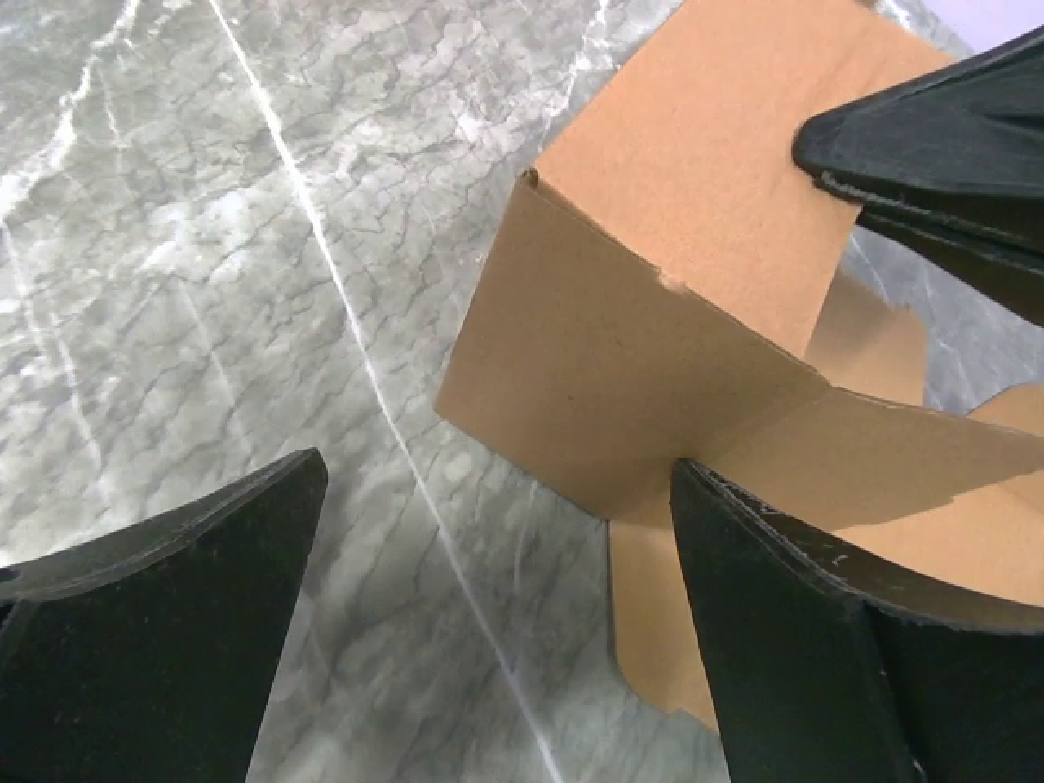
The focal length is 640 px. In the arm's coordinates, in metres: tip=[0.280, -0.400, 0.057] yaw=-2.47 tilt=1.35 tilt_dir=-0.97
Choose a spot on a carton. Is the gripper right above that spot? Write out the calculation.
Carton: pixel (664, 314)
Where the gripper would land: (454, 514)
Error right in the image: about 0.016 m
Error up in the image: about 0.015 m
Image right, in the arm's axes = (cos(yaw), sin(yaw)) = (cos(-2.47), sin(-2.47)) = (-0.783, -0.622)
Image up, in the arm's axes = (-sin(yaw), cos(yaw)) = (0.622, -0.783)
Move = error right * image right + error up * image up = 0.016 * (-0.783, -0.622) + 0.015 * (0.622, -0.783) = (-0.003, -0.022) m
Target = tip + move = (0.280, -0.400) + (-0.003, -0.022) = (0.277, -0.422) m
Distance to move = sqrt((-0.003)^2 + (-0.022)^2) = 0.022 m
Lined up (within 0.02 m)? 0.022 >= 0.02, so no
